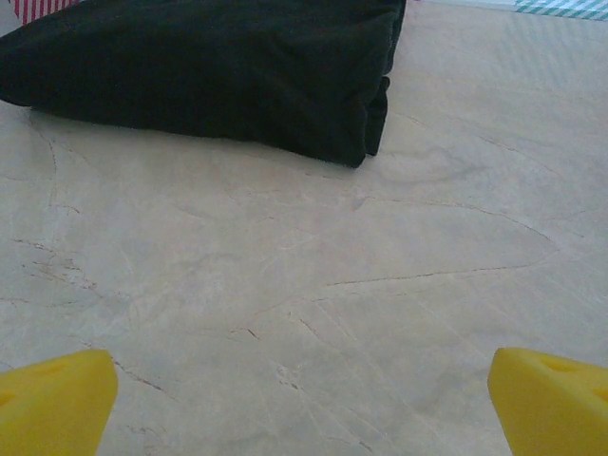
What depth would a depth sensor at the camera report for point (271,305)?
16.3 cm
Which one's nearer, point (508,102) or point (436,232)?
point (436,232)
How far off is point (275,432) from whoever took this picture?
13.2 cm
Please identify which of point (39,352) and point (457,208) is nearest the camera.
point (39,352)
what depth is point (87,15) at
22.0 cm
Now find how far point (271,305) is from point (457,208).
11.3 cm
